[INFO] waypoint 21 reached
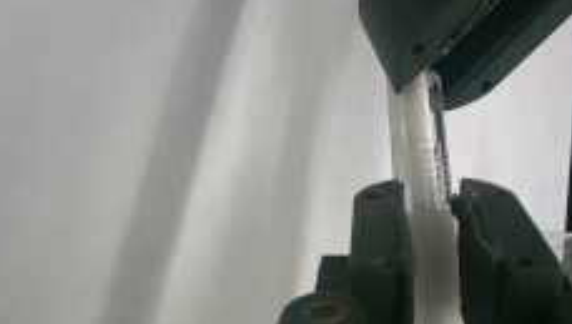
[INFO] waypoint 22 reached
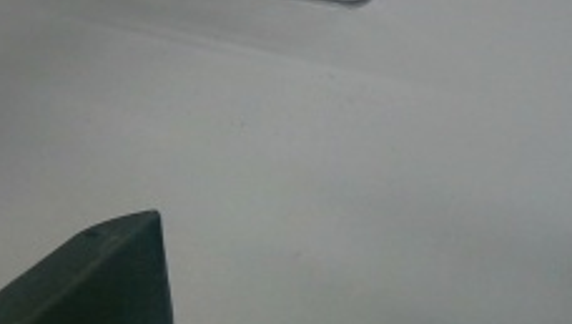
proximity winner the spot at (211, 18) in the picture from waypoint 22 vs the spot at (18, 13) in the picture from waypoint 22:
the spot at (211, 18) in the picture from waypoint 22
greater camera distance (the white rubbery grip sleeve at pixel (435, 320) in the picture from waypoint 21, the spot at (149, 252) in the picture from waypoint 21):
the spot at (149, 252) in the picture from waypoint 21
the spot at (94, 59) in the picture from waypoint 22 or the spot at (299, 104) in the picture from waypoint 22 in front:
the spot at (299, 104) in the picture from waypoint 22
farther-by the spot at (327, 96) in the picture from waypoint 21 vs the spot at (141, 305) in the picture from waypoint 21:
5.5cm
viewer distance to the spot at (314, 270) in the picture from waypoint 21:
16.6cm
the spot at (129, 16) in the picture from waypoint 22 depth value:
29.0cm
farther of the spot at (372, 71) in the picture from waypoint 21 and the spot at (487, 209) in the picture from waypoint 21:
the spot at (372, 71) in the picture from waypoint 21
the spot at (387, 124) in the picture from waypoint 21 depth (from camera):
20.3cm
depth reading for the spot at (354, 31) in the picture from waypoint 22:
23.1cm
